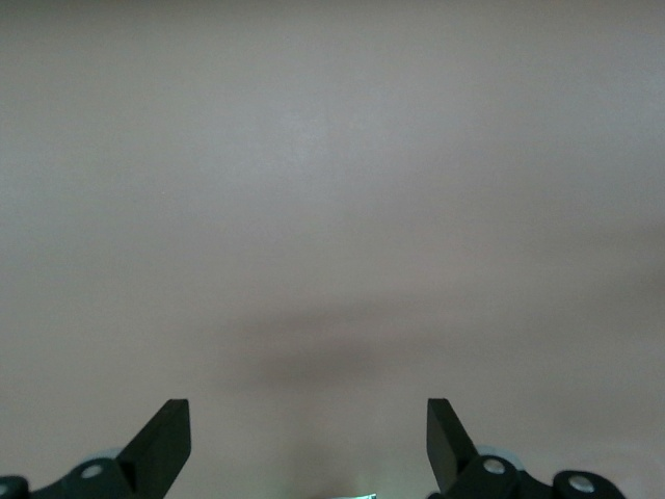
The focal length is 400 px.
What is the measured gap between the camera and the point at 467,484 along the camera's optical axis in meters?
0.10

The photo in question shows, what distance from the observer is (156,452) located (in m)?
0.12

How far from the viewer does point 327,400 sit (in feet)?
2.09

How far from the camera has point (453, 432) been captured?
0.12 m

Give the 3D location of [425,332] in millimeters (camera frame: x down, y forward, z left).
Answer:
(121, 623, -139)

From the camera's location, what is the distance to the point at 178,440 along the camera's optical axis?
0.14 meters

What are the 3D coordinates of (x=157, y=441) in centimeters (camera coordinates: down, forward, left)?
(5.8, 12.4, 5.5)

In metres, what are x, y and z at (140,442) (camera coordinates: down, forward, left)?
(0.056, 0.120, 0.058)

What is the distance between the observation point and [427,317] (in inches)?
24.43

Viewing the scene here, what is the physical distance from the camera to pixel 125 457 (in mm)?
114

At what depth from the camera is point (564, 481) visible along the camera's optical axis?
99 mm

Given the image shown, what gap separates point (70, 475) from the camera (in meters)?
0.10
